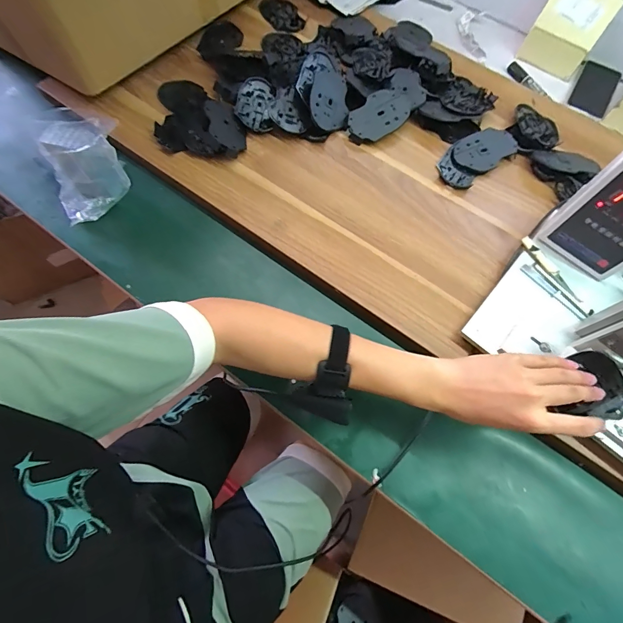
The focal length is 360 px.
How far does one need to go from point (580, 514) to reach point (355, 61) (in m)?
0.800

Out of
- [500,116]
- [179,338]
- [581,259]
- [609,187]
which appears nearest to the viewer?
[179,338]

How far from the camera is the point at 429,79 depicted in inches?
26.08

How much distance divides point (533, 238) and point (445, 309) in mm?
180

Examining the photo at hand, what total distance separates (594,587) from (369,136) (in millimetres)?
691

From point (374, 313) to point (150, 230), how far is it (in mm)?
396

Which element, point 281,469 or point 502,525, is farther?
point 281,469

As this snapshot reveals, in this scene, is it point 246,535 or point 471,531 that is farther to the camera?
point 246,535

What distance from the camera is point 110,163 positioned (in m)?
0.507

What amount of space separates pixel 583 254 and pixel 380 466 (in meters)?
0.408

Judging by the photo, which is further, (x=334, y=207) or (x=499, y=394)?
(x=334, y=207)

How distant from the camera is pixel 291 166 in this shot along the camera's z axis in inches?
23.82

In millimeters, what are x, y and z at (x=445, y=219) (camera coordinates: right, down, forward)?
(217, -149, 582)

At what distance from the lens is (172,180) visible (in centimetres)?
58.6

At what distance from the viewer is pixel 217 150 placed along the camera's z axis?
1.865 ft

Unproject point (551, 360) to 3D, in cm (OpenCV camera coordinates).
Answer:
(24.8, 5.1, 37.3)

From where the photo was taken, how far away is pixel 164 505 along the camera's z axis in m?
0.538

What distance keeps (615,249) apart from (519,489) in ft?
1.099

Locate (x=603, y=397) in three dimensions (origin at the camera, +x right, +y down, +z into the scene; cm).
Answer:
(30.4, 9.0, 37.4)

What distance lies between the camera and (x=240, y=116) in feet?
1.975

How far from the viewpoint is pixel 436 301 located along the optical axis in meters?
0.524

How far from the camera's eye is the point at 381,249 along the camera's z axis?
1.846 ft

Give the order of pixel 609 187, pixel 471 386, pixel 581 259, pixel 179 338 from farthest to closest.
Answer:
pixel 581 259 > pixel 609 187 > pixel 471 386 > pixel 179 338
